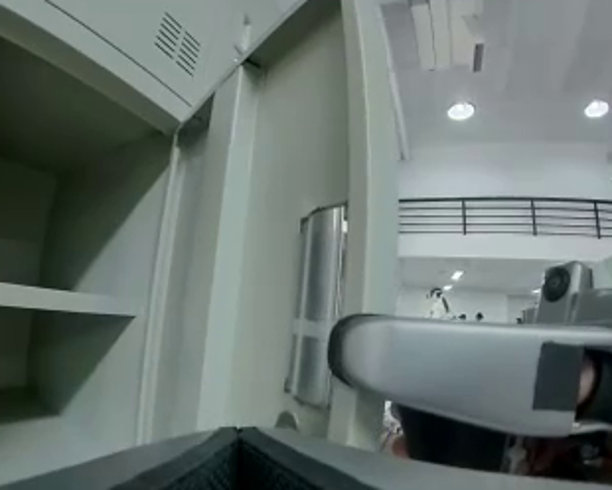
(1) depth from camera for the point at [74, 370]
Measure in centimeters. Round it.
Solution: The camera is 33 centimeters from the point at [74, 370].
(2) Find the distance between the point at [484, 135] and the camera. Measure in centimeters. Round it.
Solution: Roughly 549 centimeters from the viewpoint.
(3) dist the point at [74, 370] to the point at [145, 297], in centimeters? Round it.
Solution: Around 20 centimeters, point to point.
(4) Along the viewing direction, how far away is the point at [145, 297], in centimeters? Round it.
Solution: I'd estimate 30 centimeters.
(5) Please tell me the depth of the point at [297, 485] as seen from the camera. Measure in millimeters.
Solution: I'd estimate 67 millimeters.
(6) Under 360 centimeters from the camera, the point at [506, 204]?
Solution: nope
